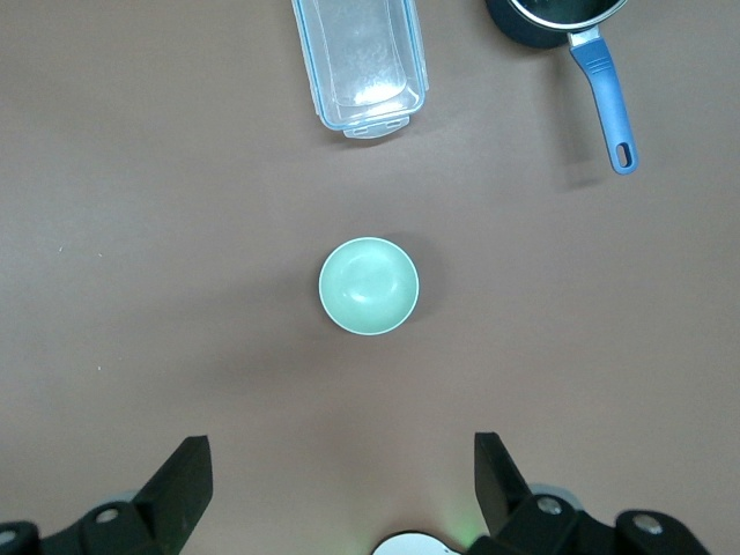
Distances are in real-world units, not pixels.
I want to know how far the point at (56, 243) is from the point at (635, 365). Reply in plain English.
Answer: Close to 87.2 cm.
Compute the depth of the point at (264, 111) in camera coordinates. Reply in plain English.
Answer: The point at (264, 111) sits about 60.7 cm away.
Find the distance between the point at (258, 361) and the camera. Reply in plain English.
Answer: 67.5 cm or so.
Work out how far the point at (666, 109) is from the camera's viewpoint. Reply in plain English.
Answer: I'd estimate 58.7 cm.
